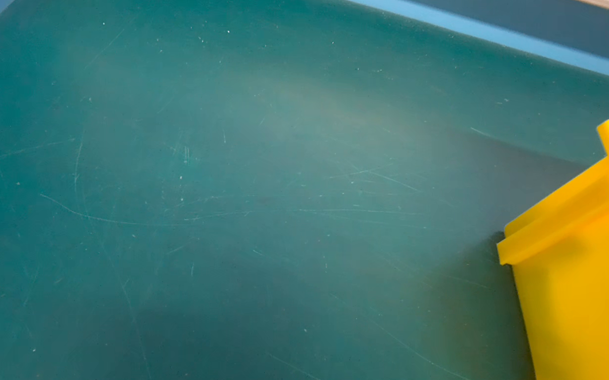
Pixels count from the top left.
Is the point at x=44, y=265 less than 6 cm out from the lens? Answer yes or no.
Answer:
No.
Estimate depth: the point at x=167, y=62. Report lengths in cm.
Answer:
About 24.6 cm.
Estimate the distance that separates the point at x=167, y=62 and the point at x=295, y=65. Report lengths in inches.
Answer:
About 4.0 in.
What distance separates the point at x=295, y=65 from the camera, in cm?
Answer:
About 28.2 cm.
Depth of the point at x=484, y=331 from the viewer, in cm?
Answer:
About 19.4 cm.
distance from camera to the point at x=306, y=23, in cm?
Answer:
About 31.9 cm.
